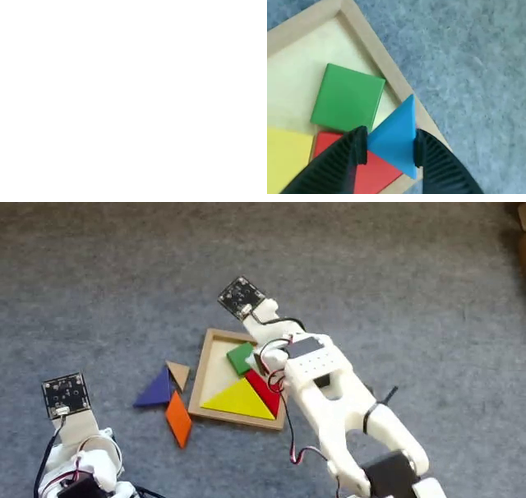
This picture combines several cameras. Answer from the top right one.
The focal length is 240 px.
Estimate, in the real 3D scene, the distance from the green square at x=349, y=98 to the square wooden tray at x=356, y=19. (in meters) A rough figure will do. Answer in JSON.
=> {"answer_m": 0.05}
Estimate the distance that separates the light blue triangle at x=396, y=132 and the point at x=455, y=162. (in meters) A rough figure will do. Answer in JSON.
=> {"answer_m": 0.03}
I'd like to know the distance between the point at x=412, y=14 and the point at x=516, y=128. (in meters) A rough figure will do. Answer in JSON.
=> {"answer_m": 0.11}
I want to know how far the light blue triangle at x=396, y=132 is from the camera. (in meters) A rough figure will do. Answer in JSON.
=> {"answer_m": 0.11}
distance from camera to the point at x=493, y=78 (meters)? A rough figure will do. Answer in JSON.
=> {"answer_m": 0.17}
need distance the point at x=396, y=42 to the point at x=324, y=41
(in meters) A rough figure will do. Answer in JSON.
=> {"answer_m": 0.05}
What depth does the camera see the point at x=483, y=65 at (meters)? A rough figure will do. Answer in JSON.
=> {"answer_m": 0.17}
Is the green square at x=349, y=98 in excess of 0.2 meters from the lens? Answer in JSON.
=> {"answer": false}
